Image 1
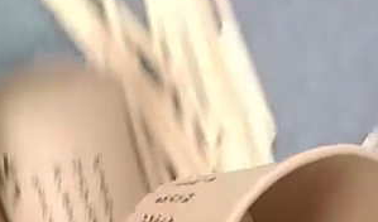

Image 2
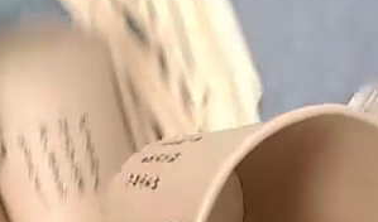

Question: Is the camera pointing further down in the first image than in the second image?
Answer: No.

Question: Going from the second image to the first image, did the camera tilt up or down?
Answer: Up.

